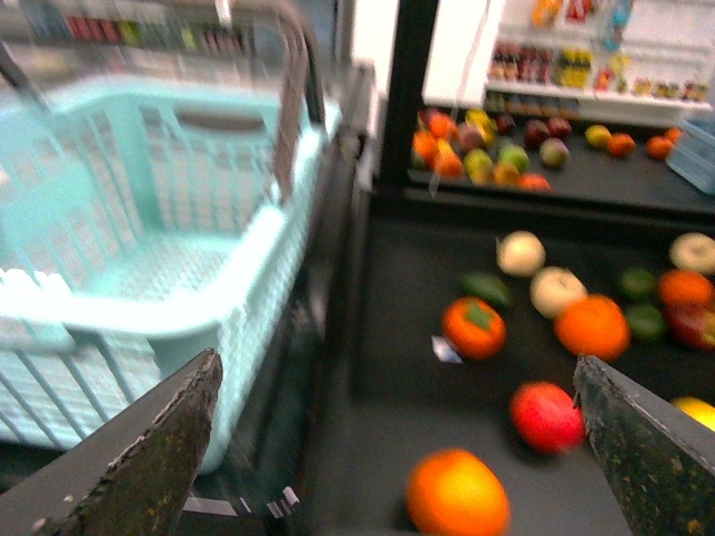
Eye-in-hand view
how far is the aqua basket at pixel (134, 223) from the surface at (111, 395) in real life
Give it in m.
0.303
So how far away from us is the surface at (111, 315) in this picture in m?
0.199
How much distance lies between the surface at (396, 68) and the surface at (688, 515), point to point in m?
0.904
